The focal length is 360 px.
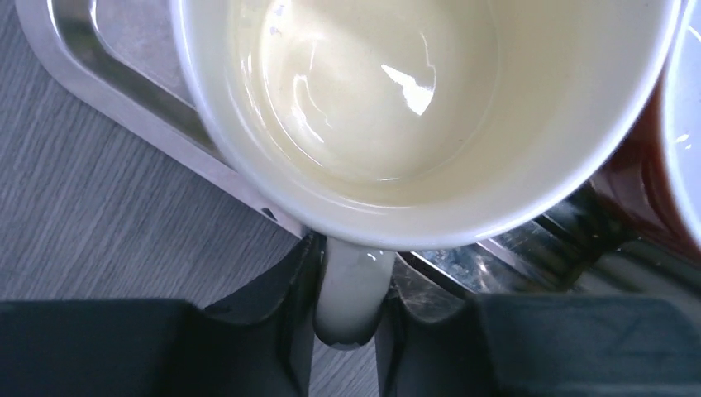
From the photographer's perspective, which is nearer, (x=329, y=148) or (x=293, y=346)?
(x=293, y=346)

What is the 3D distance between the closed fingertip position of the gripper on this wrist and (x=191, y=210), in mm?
70

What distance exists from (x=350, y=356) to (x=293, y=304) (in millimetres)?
115

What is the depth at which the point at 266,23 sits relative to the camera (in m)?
0.12

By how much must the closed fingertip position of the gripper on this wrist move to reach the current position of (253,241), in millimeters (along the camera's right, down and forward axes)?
(-42, 0, 13)

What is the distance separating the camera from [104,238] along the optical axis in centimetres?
16.1

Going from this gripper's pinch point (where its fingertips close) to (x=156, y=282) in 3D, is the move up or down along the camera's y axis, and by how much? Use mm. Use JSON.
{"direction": "down", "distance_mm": 20}

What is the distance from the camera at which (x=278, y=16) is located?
12.6 centimetres

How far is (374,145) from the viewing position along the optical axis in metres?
0.13

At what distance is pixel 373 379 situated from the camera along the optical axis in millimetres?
182

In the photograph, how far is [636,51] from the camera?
67 millimetres

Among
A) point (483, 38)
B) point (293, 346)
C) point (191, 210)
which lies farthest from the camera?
point (191, 210)

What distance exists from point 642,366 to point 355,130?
0.368ft

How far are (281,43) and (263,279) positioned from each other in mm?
83

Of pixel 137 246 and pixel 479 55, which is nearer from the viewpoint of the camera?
pixel 479 55

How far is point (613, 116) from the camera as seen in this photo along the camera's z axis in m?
0.07

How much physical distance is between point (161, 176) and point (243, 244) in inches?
1.81

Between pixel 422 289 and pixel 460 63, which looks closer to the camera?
pixel 422 289

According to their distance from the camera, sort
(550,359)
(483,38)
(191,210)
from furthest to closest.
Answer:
(191,210)
(483,38)
(550,359)

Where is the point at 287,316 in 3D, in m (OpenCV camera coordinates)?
(-0.013, 0.023, 0.072)

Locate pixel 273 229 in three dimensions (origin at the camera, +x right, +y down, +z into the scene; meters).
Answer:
(-0.035, 0.013, 0.162)

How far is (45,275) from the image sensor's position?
0.16 metres

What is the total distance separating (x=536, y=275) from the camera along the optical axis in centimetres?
17.0

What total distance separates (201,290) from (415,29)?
0.15 metres

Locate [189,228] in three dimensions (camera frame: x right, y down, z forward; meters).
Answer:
(-0.072, 0.012, 0.161)

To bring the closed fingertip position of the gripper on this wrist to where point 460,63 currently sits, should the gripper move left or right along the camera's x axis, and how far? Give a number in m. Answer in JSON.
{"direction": "right", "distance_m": 0.042}

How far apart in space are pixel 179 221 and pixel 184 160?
28 millimetres
